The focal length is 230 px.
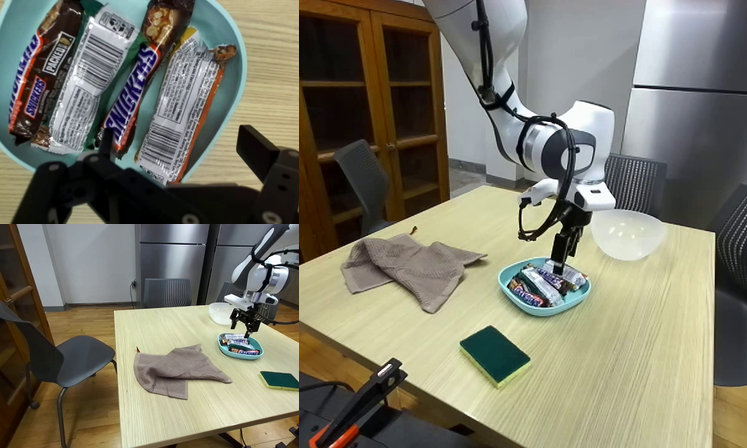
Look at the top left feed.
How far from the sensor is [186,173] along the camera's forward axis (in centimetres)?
19.5

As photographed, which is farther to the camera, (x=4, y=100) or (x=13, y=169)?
(x=13, y=169)

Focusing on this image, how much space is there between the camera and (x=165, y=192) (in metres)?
0.082

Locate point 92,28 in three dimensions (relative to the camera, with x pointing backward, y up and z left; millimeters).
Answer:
(-146, 55, 37)

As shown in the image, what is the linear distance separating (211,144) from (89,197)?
0.117 meters

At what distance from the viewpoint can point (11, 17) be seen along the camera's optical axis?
0.158m

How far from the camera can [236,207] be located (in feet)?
0.276

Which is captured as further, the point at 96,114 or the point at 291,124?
the point at 291,124

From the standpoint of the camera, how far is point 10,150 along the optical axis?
179mm

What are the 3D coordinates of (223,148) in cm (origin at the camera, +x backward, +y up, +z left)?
(-22.8, -3.5, -7.2)

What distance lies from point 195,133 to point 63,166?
0.105 meters

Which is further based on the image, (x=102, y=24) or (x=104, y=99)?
(x=104, y=99)

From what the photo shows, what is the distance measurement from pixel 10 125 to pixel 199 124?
14.5 centimetres

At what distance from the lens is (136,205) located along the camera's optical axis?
3.22 inches

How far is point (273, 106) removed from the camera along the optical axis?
0.220 metres

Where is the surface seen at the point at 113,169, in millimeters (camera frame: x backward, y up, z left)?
(-102, -26, 16)

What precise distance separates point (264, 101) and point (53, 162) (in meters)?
0.190

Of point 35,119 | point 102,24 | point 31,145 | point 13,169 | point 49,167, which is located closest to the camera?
point 49,167

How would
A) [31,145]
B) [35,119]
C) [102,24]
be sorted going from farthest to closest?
[31,145] > [35,119] > [102,24]

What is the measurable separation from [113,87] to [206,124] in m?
0.086

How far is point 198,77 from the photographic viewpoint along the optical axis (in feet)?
0.561

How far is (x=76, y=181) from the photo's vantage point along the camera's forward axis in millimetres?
101

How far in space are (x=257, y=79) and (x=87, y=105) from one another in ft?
0.498
